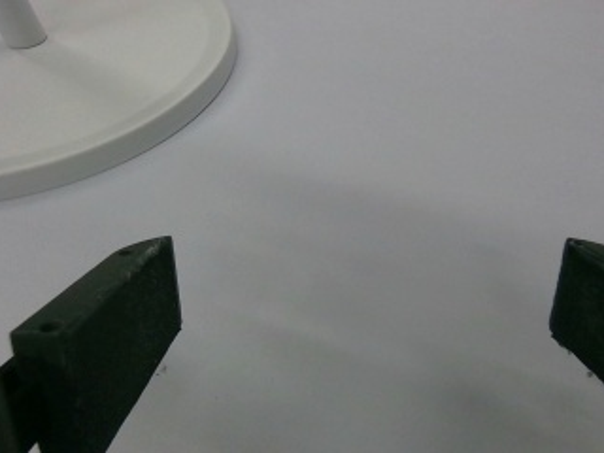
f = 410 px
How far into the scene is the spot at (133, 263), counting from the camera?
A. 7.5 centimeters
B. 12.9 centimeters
A
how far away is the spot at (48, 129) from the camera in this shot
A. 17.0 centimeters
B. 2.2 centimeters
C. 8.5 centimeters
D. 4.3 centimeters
A
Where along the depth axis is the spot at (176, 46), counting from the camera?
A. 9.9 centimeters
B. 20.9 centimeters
B
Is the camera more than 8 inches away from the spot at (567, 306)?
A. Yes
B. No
B
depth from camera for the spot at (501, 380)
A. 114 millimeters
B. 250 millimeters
A
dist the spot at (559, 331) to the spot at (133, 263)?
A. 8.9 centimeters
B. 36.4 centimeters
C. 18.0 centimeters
A
